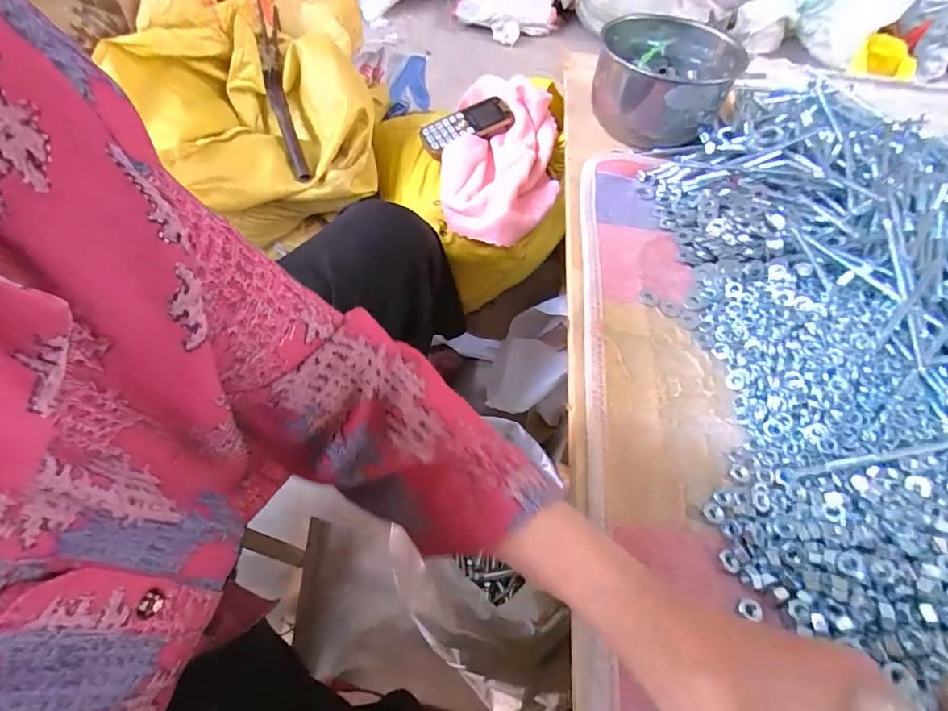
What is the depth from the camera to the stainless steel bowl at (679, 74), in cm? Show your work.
Edges: (595, 69), (746, 69)
True span across the line of sight ≈ 19.1 cm
Span in pixels = 746 − 595 = 151 px
Focal length ≈ 450 px
Distance = focal length × true span / span in pixels = 450 × 19.1 / 151 = 56.9 cm
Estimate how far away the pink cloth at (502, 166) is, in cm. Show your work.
Edges: (500, 77), (500, 247)
True span across the line of sight ≈ 23.0 cm
Span in pixels = 247 − 77 = 170 px
Distance = focal length × true span / span in pixels = 450 × 23.0 / 170 = 60.9 cm
